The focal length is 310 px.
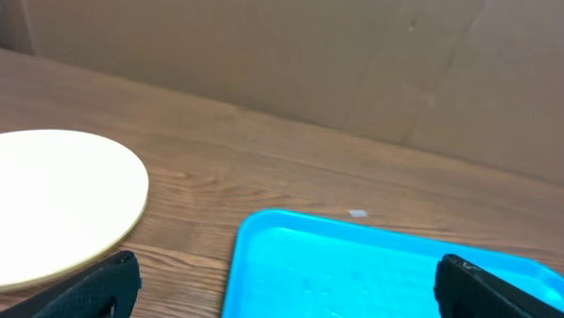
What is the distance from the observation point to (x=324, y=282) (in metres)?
0.297

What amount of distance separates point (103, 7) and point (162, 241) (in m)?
0.488

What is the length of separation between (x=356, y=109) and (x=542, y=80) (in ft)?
1.154

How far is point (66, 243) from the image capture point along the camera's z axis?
262 millimetres

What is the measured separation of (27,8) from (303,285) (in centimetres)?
68.9

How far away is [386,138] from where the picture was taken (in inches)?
25.58

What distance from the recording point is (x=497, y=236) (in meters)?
0.447

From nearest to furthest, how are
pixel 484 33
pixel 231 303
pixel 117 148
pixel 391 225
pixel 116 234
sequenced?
1. pixel 231 303
2. pixel 116 234
3. pixel 117 148
4. pixel 391 225
5. pixel 484 33

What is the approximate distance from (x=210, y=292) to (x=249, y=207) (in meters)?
0.122

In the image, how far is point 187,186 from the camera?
0.369 metres

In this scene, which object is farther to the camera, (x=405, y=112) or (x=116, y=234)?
(x=405, y=112)

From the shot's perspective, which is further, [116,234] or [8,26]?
[8,26]

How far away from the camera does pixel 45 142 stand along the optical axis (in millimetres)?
335

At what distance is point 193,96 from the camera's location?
595 millimetres

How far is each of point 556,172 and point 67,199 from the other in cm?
91.9

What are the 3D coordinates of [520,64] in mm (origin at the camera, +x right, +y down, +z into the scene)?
(440, -174, 553)

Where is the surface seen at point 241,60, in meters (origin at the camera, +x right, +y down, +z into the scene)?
(-0.076, -0.186, 0.578)

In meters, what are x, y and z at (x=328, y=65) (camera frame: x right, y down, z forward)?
(0.086, -0.174, 0.570)

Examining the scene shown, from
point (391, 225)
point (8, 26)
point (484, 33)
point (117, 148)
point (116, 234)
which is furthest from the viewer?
point (8, 26)

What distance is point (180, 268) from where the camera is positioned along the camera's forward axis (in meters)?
0.276

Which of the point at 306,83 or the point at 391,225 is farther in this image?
the point at 306,83

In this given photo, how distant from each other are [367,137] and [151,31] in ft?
1.535

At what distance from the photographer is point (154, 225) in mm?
308
